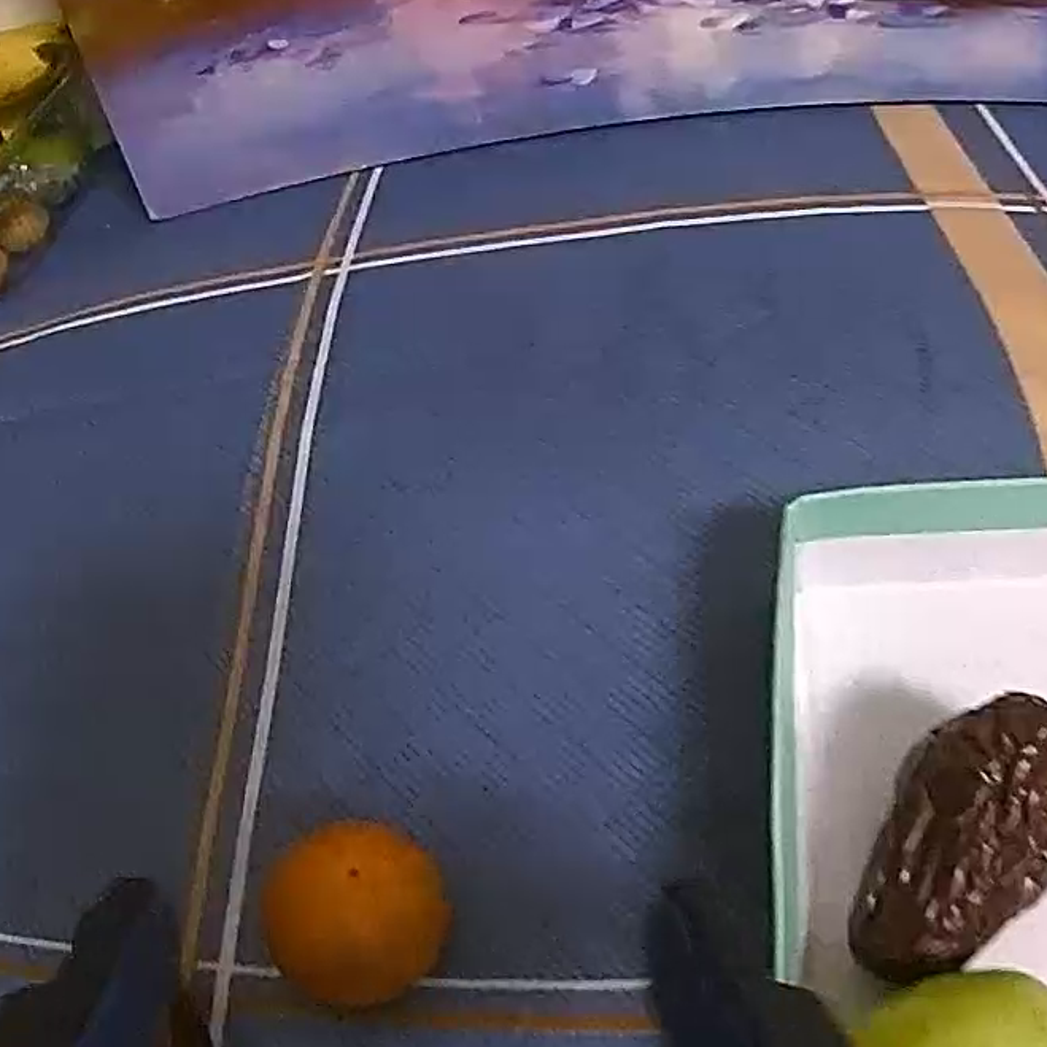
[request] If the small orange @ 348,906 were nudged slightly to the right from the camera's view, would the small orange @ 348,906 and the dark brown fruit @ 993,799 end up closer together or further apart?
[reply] Closer together
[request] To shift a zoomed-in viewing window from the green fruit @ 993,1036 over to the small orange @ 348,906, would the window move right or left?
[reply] Left
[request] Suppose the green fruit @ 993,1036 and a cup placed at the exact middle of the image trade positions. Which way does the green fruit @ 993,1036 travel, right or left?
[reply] Left
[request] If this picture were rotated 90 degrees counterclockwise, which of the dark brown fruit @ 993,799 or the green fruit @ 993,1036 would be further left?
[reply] The dark brown fruit
